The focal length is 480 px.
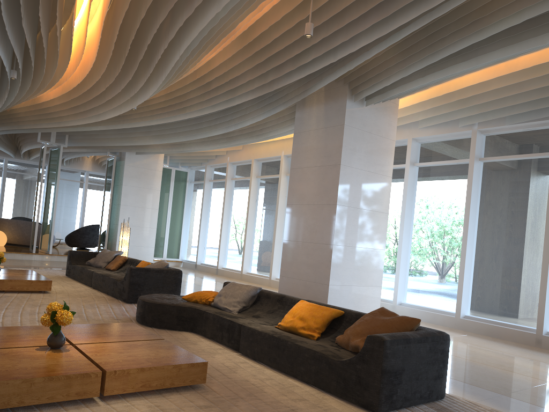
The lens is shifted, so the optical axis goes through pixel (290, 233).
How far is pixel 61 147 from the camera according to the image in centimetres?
1394

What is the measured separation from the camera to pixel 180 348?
13.3 feet

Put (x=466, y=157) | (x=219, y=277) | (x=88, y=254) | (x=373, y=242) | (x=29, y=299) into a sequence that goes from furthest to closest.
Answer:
(x=219, y=277) → (x=88, y=254) → (x=466, y=157) → (x=373, y=242) → (x=29, y=299)

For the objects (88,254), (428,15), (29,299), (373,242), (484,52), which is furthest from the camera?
(88,254)

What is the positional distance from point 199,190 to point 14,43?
985 centimetres

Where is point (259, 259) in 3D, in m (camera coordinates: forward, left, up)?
(13.39, 0.89, -0.74)

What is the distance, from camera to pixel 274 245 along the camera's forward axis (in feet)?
41.2

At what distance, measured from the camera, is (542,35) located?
4.91 m

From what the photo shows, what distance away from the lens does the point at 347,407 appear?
3.61m

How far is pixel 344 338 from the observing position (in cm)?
435

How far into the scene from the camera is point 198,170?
16.7 meters

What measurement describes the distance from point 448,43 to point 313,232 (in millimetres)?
3479

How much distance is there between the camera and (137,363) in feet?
11.5

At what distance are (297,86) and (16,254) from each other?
1019 cm

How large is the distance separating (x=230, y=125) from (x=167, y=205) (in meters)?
6.97

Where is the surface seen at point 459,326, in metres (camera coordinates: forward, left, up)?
(8.24, -2.92, -1.61)

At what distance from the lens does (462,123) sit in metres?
8.48

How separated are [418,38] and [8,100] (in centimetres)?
893

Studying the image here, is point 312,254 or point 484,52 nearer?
point 484,52

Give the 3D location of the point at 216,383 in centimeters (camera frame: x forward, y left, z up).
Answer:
(390, 61, -123)

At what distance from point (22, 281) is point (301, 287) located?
4399mm

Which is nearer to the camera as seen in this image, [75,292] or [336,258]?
[336,258]

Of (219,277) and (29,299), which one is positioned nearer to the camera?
(29,299)
